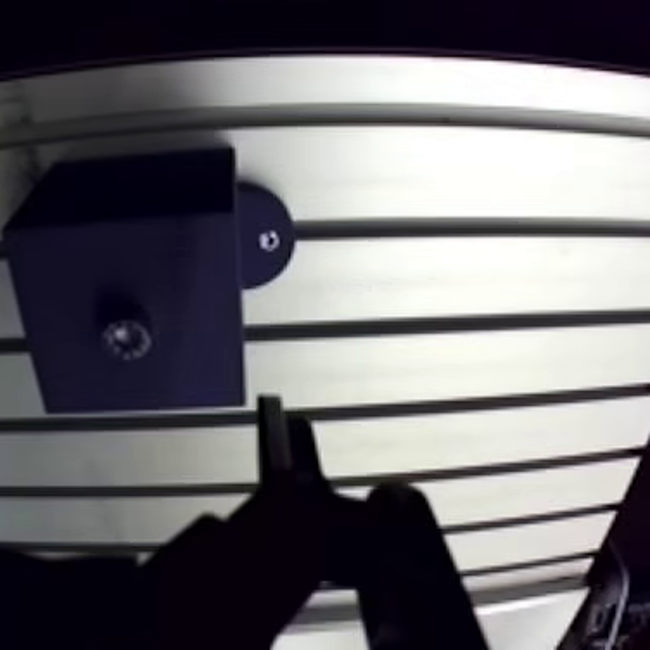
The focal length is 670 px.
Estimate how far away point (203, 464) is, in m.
0.349
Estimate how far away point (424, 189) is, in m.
0.264
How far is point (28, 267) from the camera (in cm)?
20.5
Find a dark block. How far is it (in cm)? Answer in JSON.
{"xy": [118, 234], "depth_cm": 20.0}
